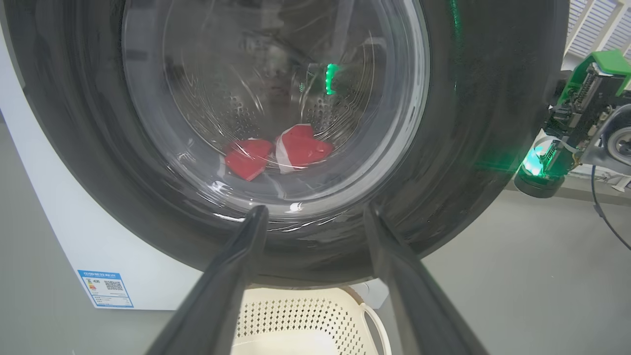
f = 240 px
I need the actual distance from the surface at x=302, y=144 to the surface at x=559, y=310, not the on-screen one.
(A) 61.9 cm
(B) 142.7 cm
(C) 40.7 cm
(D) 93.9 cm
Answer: D
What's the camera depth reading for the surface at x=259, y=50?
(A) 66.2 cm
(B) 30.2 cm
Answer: B
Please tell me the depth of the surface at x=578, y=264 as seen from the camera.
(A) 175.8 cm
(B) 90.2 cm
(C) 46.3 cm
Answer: B
